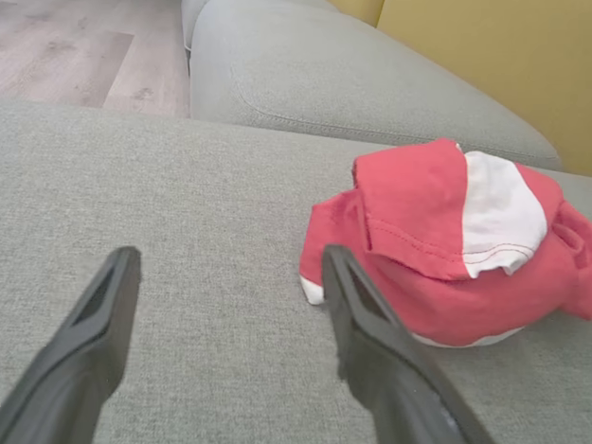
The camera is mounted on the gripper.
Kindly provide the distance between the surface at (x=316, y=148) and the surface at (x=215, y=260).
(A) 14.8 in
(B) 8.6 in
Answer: B
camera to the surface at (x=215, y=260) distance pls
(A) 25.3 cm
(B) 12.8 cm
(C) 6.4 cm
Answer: A
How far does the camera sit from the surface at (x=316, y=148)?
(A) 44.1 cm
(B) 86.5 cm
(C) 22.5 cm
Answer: A
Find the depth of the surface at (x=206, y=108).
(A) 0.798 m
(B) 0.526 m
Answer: A
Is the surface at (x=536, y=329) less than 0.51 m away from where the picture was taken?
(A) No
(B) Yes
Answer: B
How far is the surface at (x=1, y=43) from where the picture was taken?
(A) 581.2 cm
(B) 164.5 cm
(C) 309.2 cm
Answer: B
